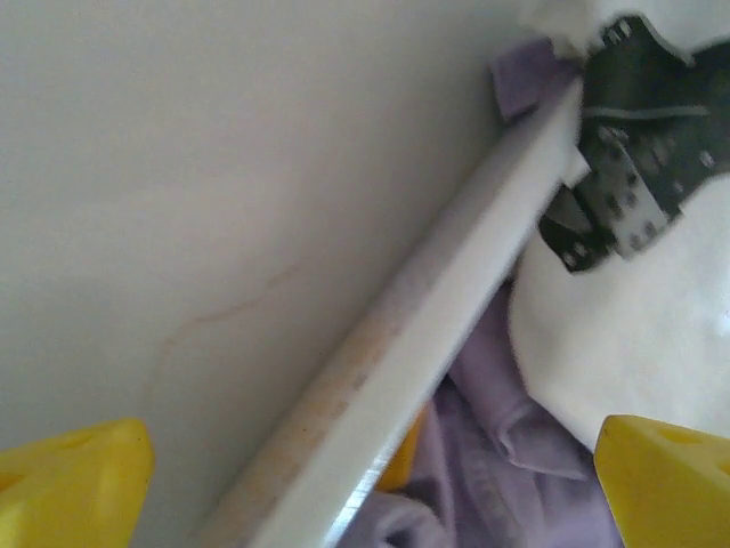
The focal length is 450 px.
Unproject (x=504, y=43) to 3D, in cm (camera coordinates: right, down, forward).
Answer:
(8.8, -14.5, 28.1)

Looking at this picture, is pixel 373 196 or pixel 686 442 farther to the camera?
pixel 373 196

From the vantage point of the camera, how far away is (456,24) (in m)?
0.258

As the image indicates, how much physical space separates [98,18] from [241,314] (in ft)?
0.388

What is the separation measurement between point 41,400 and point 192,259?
66mm

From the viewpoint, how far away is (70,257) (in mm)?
149

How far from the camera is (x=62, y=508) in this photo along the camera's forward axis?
69 millimetres

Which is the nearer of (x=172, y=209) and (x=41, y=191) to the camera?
(x=41, y=191)

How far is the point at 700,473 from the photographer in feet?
0.217

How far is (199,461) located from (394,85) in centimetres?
19.5

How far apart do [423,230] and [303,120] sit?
0.082 metres

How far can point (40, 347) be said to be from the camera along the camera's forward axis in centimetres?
14.3

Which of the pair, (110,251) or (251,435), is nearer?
(110,251)

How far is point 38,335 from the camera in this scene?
0.143 metres

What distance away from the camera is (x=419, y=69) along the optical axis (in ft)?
0.788

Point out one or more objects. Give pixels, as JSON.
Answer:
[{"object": "black patches", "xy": [627, 148]}]

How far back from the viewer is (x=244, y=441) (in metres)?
0.177

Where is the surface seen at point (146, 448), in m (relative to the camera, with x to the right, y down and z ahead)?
(-0.046, 0.037, 0.094)
